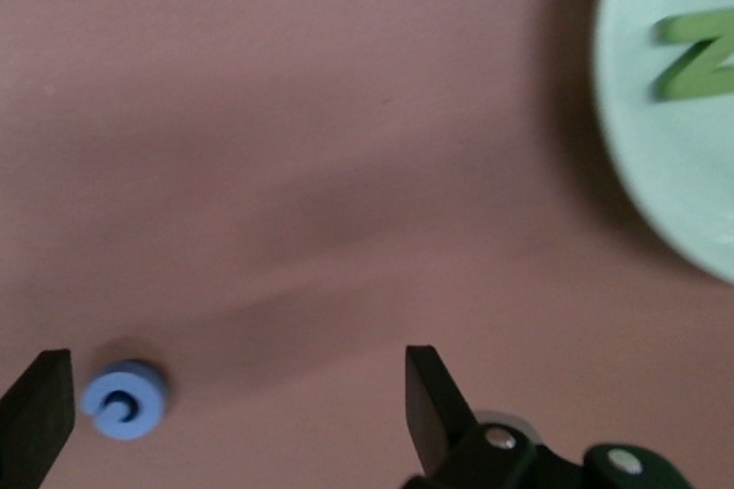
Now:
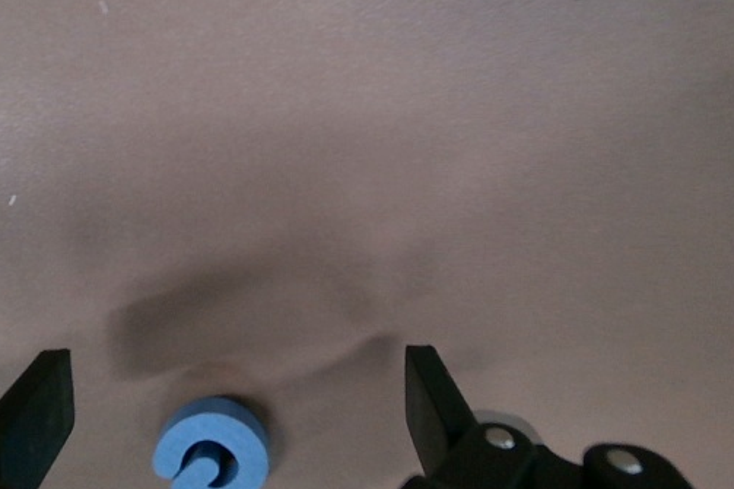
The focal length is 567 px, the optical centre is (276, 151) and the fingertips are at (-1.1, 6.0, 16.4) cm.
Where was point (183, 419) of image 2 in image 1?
[104, 375]
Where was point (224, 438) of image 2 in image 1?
[133, 389]
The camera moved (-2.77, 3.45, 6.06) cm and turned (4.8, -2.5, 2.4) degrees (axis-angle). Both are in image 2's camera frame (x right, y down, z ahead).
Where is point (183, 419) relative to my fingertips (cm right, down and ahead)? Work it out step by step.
Match in image 1: (104, 375)
Lens distortion: small
Without the rotation = (104, 375) rotated by (-4.8, 2.5, -2.4) degrees = (135, 436)
Shift in x = 135 - 183 = -48 px
Pixels from centre = 135 - 276 = -141 px
Depth = (focal length × move right - pixels from centre × move ahead) / shift = (567 × (-2.77) - (-141) × 6.06) / (-48) = (-1570.59 - (-854.46)) / (-48) = -716.13 / (-48) = 14.9 cm
Right of the camera = (x - centre x) × depth / focal length = (183 - 276) × 14.9 / 567 = -2.4 cm
Down from the camera = (y - centre y) × depth / focal length = (419 - 151) × 14.9 / 567 = 7.0 cm
From the fingertips = (right, down, depth) - fingertips = (-2.4, 7.0, 14.9) - (-1.1, 6.0, 16.4) = (-1.3, 1.0, -1.5) cm
Would closing now pinch that exact spot? yes
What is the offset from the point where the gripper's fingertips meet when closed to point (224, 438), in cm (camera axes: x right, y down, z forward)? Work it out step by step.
Match in image 1: (133, 389)
Lens distortion: small
Without the rotation = (133, 389) rotated by (-4.8, 2.5, -2.4) degrees = (165, 450)
Shift in x = 165 - 224 = -59 px
Pixels from centre = 165 - 276 = -111 px
Depth = (focal length × move right - pixels from centre × move ahead) / shift = (567 × (-2.77) - (-111) × 6.06) / (-59) = (-1570.59 - (-672.66)) / (-59) = -897.93 / (-59) = 15.2 cm
Right of the camera = (x - centre x) × depth / focal length = (224 - 276) × 15.2 / 567 = -1.4 cm
Down from the camera = (y - centre y) × depth / focal length = (438 - 151) × 15.2 / 567 = 7.7 cm
From the fingertips = (right, down, depth) - fingertips = (-1.4, 7.7, 15.2) - (-1.1, 6.0, 16.4) = (-0.3, 1.7, -1.2) cm
Would closing now pinch that exact spot? maybe
